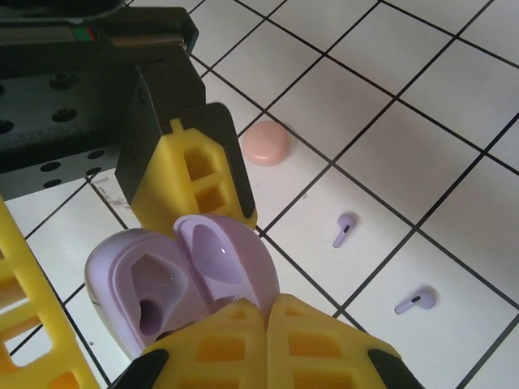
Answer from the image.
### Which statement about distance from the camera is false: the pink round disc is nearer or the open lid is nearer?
the pink round disc is nearer

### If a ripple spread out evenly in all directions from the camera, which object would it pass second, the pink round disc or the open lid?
the pink round disc

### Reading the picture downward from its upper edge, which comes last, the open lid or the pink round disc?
the open lid

